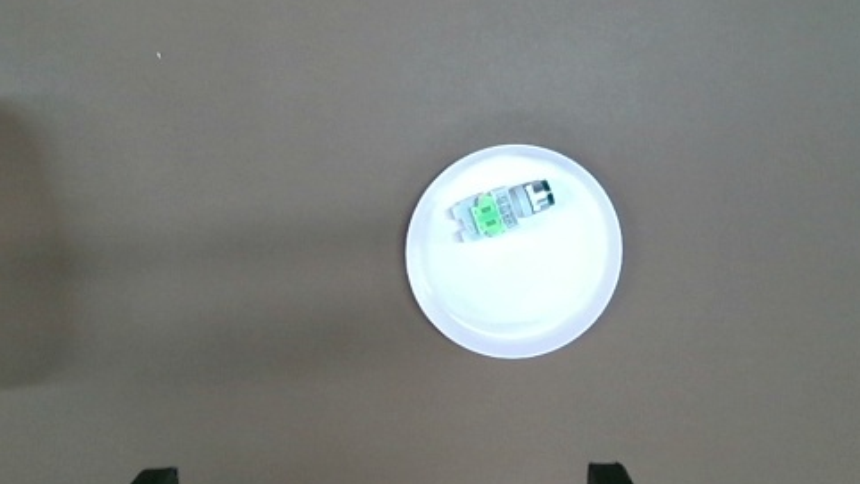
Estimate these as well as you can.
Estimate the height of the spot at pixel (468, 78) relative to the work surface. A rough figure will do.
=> 0 centimeters.
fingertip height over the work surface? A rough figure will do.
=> 44 centimeters.
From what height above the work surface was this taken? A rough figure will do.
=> 60 centimeters.
